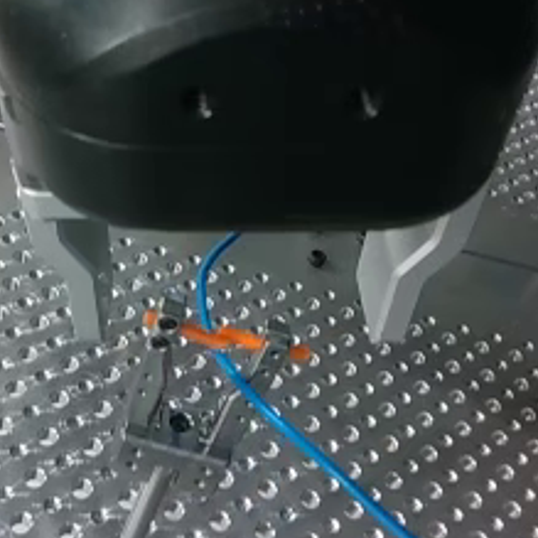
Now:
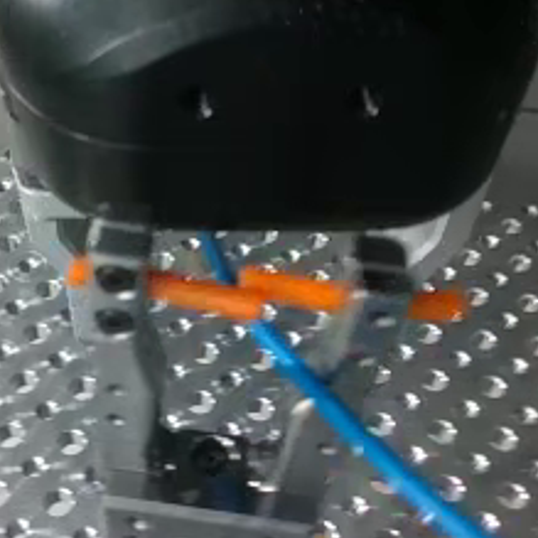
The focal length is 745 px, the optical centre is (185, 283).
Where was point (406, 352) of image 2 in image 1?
[298, 403]
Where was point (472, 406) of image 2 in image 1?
[339, 446]
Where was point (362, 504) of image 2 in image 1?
[252, 504]
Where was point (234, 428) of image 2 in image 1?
hidden
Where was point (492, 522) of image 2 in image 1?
[341, 526]
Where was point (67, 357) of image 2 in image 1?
[49, 375]
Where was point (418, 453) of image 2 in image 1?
[296, 474]
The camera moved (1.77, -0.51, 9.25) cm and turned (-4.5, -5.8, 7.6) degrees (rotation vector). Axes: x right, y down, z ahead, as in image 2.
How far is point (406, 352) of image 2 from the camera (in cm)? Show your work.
Same point in image 1: (298, 403)
Lens distortion: small
With the camera's turn undone = (298, 403) rotated by (4.5, 5.8, -7.6) degrees = (386, 324)
Shift in y = 324 - 352 = -28 px
Pixels from centre = 324 - 283 = 41 px
Depth = (focal length * move down - pixels from centre * move ahead) / shift = (745 * (-0.51) - 41 * 9.25) / (-28) = (-379.95 - 379.25) / (-28) = -759.2 / (-28) = 27.1 cm
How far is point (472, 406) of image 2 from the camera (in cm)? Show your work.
Same point in image 1: (339, 446)
Lens distortion: small
With the camera's turn undone = (339, 446) rotated by (4.5, 5.8, -7.6) degrees = (434, 362)
Shift in y = 362 - 406 = -44 px
Pixels from centre = 362 - 283 = 79 px
Depth = (focal length * move down - pixels from centre * move ahead) / shift = (745 * (-0.51) - 79 * 9.25) / (-44) = (-379.95 - 730.75) / (-44) = -1110.7 / (-44) = 25.2 cm
